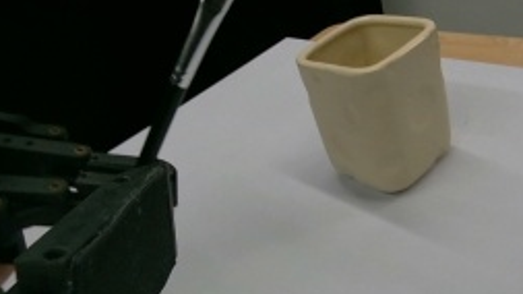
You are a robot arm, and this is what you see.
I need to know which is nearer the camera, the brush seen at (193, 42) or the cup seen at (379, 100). The brush.
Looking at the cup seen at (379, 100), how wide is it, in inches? 3.8 in.
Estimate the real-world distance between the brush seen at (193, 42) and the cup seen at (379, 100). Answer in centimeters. 14.8 cm.
